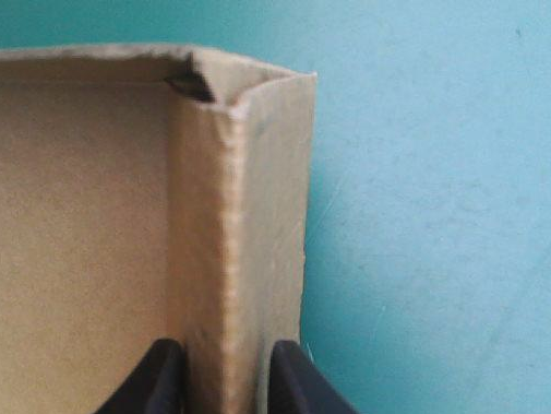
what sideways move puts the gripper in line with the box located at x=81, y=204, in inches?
About 2.0 in left.
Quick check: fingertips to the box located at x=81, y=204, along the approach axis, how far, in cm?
Something like 8.4 cm.
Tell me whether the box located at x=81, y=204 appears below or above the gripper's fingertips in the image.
In the image, the box located at x=81, y=204 is above the gripper's fingertips.
